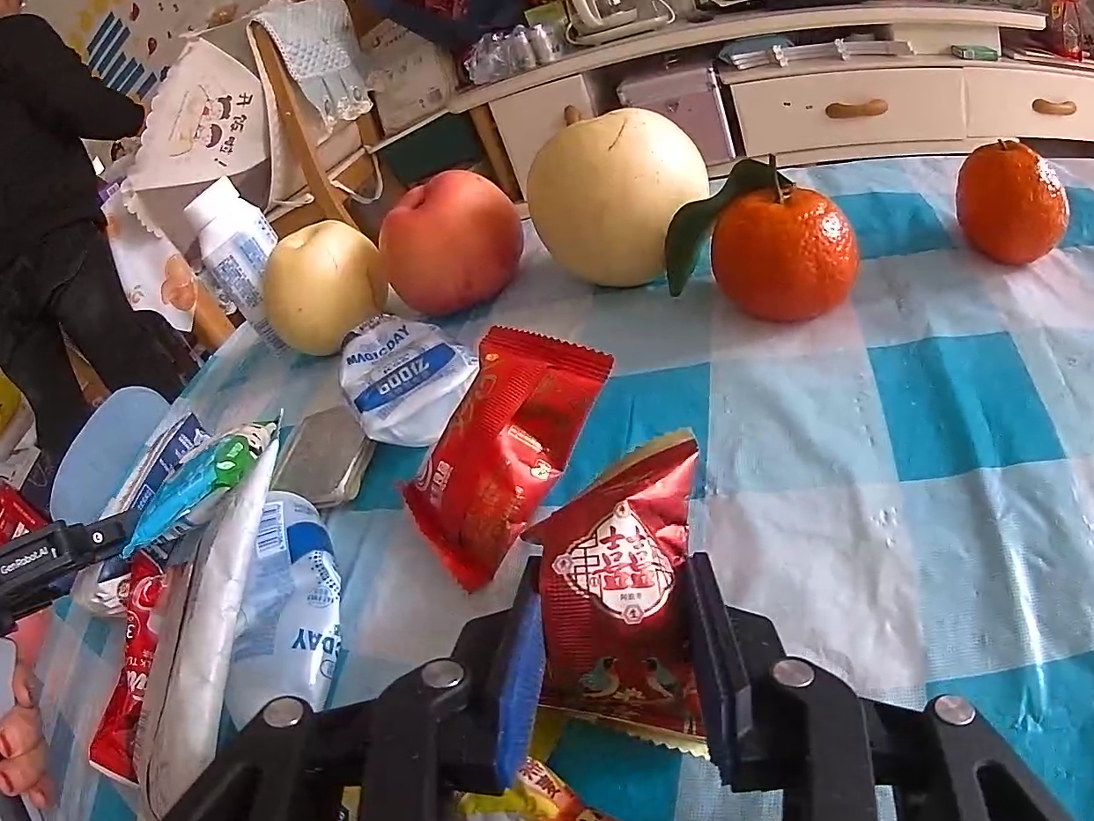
Scanning this photo from bottom to top, which do you reach first, the crumpled white pouch or the dark red snack packet seen at (x=627, y=574)? Answer: the dark red snack packet
If the arm was aimed at the crumpled white pouch but stopped at the dark red snack packet seen at (x=627, y=574), on which side of its target did it miss, right or left? Answer: right
Cropping away the upper part of the picture bit by bit, which of the dark red snack packet seen at (x=627, y=574) or the crumpled white pouch is the last to remain? Answer: the dark red snack packet
If I tell you to grab whichever is farther left in the image, which do you take, the crumpled white pouch or the dark red snack packet seen at (x=627, y=574)? Answer: the crumpled white pouch
